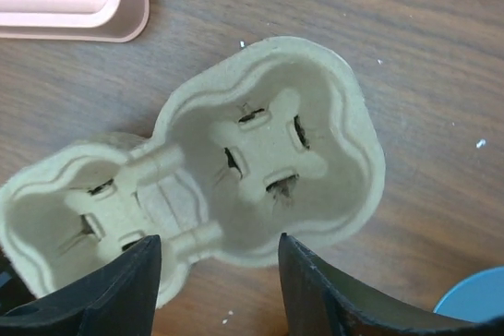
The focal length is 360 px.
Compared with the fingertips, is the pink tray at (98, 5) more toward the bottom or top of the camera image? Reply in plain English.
The pink tray at (98, 5) is nearer the top of the camera image than the fingertips.
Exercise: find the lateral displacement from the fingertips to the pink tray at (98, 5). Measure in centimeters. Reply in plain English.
Taken left-right from the claw, the pink tray at (98, 5) is located 7.3 cm left.
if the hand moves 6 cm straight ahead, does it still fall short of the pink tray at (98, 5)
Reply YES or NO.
YES.
